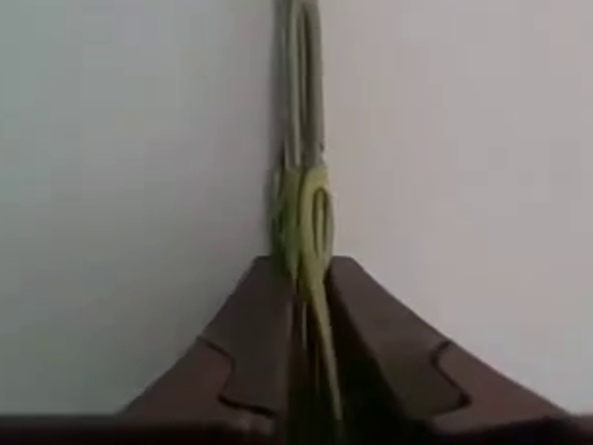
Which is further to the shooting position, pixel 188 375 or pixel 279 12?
pixel 279 12

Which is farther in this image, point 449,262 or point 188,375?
point 449,262

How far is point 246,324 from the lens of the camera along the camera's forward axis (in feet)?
0.259

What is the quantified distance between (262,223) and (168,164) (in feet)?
0.067

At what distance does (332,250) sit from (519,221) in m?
0.035

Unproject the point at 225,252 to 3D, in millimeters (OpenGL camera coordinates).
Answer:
(-13, -5, -114)

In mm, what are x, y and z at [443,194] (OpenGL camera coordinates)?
(27, 5, -119)

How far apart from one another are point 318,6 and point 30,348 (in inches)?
3.25

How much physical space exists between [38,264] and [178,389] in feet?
0.194

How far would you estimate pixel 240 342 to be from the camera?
7.4 centimetres

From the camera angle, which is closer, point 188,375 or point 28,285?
point 188,375

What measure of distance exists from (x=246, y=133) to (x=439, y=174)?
3.7 cm

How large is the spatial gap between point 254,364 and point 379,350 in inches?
0.63

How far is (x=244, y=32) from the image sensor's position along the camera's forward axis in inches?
4.73

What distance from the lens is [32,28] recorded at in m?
0.116

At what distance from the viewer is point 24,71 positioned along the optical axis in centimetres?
11.5

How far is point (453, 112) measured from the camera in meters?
0.122

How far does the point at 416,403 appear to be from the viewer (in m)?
0.066

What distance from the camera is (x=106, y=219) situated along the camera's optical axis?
0.370 feet

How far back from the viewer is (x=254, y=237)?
0.115m

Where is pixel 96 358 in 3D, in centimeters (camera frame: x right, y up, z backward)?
(-3.5, -2.3, -10.9)
